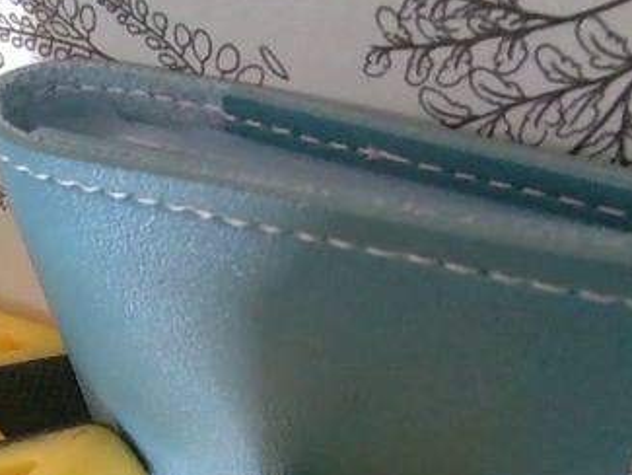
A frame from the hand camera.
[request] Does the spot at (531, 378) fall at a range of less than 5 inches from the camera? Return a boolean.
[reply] True
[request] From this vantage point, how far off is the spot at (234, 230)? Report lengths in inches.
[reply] 2.6 inches.
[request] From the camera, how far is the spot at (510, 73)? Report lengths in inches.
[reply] It's 2.5 inches away.
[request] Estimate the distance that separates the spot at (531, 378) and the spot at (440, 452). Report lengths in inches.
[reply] Best guess: 0.6 inches.
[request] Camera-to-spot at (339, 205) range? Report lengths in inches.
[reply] Approximately 2.4 inches.
